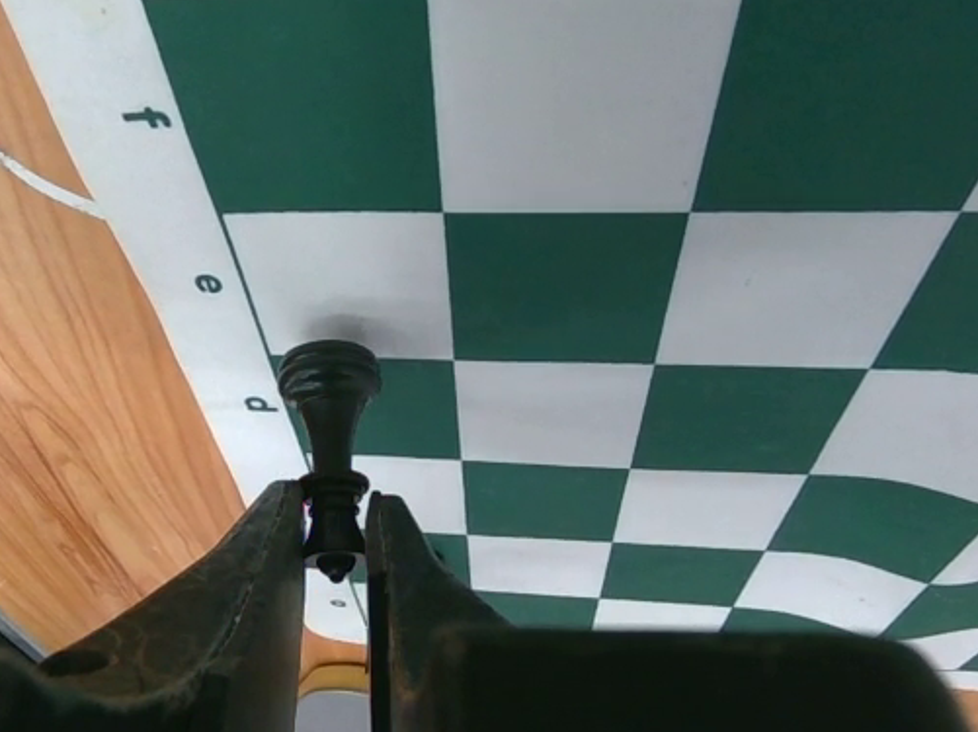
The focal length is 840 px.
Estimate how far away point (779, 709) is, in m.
0.032
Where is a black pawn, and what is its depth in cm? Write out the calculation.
Pixel: (326, 367)
Endpoints: (329, 340), (329, 578)
Size in the image = 578 - 340 = 238 px
True size ~ 4.1 cm
Depth = focal length * true size / size in the image = 840 * 4.1 / 238 = 14.5 cm
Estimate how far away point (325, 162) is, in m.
0.126
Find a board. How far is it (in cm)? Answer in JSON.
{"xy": [736, 209], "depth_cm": 12.3}
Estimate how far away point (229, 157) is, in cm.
12.7
